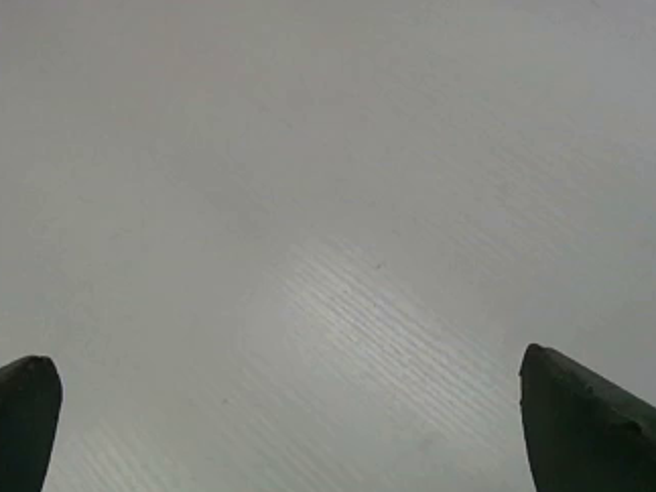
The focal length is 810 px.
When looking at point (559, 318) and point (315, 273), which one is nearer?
point (559, 318)

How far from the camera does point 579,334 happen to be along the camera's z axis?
333 mm

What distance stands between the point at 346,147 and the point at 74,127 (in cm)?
16.7

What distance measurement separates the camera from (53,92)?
1.566ft

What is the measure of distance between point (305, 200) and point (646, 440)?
30.7 cm

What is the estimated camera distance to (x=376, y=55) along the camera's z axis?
41.7 centimetres

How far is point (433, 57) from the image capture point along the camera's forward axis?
0.407 m

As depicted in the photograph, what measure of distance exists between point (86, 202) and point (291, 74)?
0.132 metres

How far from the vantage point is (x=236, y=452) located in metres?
0.357

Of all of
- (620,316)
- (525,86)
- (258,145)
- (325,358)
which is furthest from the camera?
(258,145)

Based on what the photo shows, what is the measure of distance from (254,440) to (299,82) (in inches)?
7.36

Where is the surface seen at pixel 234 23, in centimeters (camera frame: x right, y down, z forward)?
(-5.3, -12.5, 45.5)

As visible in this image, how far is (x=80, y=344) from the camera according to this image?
403 mm

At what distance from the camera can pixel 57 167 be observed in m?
0.453

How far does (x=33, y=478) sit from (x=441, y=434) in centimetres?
22.5

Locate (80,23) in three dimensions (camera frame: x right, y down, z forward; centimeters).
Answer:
(-15.3, -13.7, 49.4)

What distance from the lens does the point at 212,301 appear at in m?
0.390

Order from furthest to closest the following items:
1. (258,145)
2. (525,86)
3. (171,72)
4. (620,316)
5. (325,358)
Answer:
(171,72) > (258,145) > (525,86) > (325,358) > (620,316)

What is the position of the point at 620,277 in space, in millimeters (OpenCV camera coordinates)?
(122, 13, 337)

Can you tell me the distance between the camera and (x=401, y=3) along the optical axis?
42.6 cm

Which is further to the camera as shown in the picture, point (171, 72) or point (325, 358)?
point (171, 72)

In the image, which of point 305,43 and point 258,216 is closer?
point 258,216

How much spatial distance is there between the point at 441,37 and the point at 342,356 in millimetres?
171
